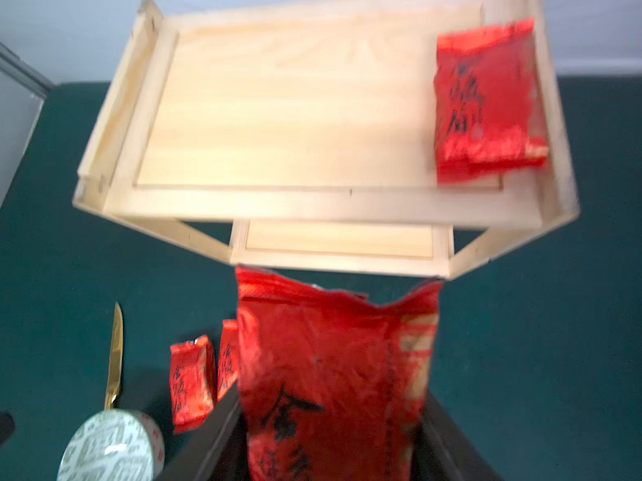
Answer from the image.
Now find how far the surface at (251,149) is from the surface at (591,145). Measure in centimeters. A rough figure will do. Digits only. 47
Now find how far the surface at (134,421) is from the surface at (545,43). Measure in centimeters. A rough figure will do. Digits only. 54
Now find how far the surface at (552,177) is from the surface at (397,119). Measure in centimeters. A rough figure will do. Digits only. 9
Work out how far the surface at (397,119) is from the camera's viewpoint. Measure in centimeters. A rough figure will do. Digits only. 19
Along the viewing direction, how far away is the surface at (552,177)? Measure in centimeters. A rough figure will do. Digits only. 14
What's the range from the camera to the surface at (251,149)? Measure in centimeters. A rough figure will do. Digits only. 20
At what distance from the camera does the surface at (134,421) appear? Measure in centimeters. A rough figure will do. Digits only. 36
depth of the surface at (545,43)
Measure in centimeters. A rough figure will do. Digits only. 16
